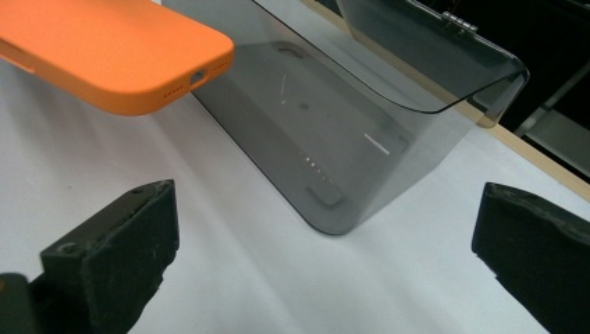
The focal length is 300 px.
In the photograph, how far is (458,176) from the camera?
0.872ft

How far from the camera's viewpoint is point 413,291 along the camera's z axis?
0.579ft

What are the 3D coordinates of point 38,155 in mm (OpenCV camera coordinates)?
(-151, -7, 176)

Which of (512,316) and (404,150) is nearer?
(404,150)

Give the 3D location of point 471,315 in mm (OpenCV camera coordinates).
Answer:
(103, 87, 176)

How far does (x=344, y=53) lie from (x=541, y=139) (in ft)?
3.691

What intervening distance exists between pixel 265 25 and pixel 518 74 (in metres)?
0.173

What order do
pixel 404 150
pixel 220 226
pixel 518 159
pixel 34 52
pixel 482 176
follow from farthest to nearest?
pixel 518 159
pixel 482 176
pixel 220 226
pixel 404 150
pixel 34 52

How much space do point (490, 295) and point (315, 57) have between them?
0.593 ft

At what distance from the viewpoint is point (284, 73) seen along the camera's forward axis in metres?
0.158

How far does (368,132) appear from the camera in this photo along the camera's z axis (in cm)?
13.7

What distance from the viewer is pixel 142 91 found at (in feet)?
0.335

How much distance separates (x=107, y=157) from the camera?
0.187 m

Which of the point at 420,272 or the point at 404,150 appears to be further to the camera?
the point at 420,272

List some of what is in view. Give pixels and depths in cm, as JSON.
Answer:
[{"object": "case", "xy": [118, 52], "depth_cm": 11.5}, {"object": "box", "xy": [334, 146], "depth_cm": 15.4}]

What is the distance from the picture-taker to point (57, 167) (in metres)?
0.174

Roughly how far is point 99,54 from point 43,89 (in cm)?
14.7

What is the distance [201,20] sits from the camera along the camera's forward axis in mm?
199
